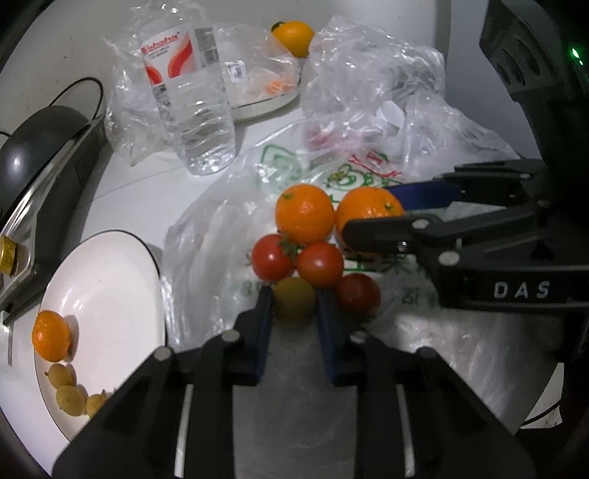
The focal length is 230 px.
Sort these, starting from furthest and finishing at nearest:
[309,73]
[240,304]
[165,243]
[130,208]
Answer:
[130,208] → [309,73] → [240,304] → [165,243]

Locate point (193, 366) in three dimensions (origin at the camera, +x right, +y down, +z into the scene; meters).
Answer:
(-0.034, 0.044, 0.063)

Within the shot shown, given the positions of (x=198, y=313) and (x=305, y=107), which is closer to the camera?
(x=198, y=313)

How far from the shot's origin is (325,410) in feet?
0.300

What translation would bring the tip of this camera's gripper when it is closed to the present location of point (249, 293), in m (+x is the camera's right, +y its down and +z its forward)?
(-0.026, -0.001, 0.003)

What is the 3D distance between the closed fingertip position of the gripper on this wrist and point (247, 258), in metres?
0.039

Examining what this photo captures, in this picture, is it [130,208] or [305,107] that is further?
[130,208]

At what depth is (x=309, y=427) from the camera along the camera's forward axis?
0.282 ft

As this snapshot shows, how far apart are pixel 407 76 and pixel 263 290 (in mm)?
219

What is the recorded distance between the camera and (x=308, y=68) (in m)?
0.171

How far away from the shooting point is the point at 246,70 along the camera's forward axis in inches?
9.38

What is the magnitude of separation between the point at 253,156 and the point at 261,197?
0.041 metres

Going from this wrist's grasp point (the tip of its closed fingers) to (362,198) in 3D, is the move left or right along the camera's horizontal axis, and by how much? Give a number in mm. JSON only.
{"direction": "right", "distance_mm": 41}

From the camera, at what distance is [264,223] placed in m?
0.161

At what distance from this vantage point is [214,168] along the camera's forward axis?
0.217 meters

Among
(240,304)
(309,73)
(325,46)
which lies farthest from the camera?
(309,73)

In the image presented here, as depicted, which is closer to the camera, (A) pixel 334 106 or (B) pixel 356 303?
(B) pixel 356 303

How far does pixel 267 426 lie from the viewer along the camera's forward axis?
0.285 ft

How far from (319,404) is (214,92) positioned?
244 mm

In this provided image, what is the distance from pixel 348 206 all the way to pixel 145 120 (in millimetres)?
277

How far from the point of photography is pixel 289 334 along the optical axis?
0.121 meters

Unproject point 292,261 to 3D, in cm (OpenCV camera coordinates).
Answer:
(0.0, 1.3, 12.8)

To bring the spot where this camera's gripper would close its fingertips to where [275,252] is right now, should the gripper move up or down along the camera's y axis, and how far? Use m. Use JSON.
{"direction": "up", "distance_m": 0.027}

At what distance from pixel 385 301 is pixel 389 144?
12.7cm

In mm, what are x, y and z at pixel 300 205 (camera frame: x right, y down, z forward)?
(4, -19, 130)

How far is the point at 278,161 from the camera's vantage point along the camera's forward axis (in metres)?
0.174

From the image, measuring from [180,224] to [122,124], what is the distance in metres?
0.256
